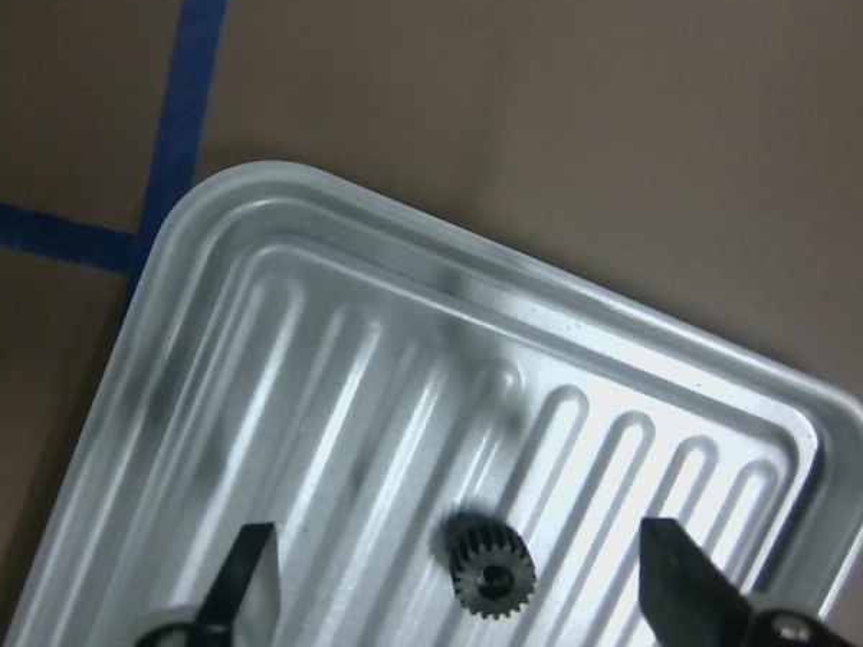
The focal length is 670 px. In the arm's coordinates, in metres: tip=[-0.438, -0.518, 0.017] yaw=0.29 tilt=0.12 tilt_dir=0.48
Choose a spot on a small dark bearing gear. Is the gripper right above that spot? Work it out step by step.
Small dark bearing gear: at (494, 575)
Where the gripper would land: (442, 513)
Offset right in the picture ≈ 0.013 m
Offset up in the picture ≈ -0.015 m
Picture right, in the arm's axes = (cos(yaw), sin(yaw)) = (cos(0.29), sin(0.29)) = (0.958, 0.286)
Picture up, in the arm's axes = (-sin(yaw), cos(yaw)) = (-0.286, 0.958)
Move = offset right × picture right + offset up × picture up = 0.013 × (0.958, 0.286) + (-0.015) × (-0.286, 0.958) = (0.017, -0.011) m
Goal = tip + move = (-0.438, -0.518) + (0.017, -0.011) = (-0.421, -0.529) m
Distance to move = √(0.017² + (-0.011)²) = 0.02025 m
Lined up (within 0.02 m)? 0.02025 ≥ 0.02, so no
